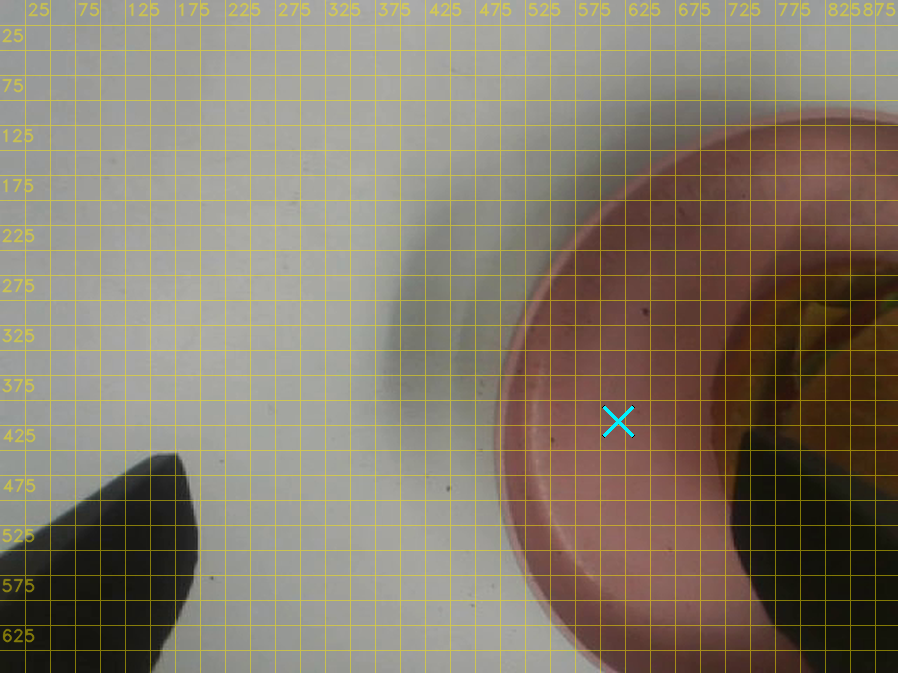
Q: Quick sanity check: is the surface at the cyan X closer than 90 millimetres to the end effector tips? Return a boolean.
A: false
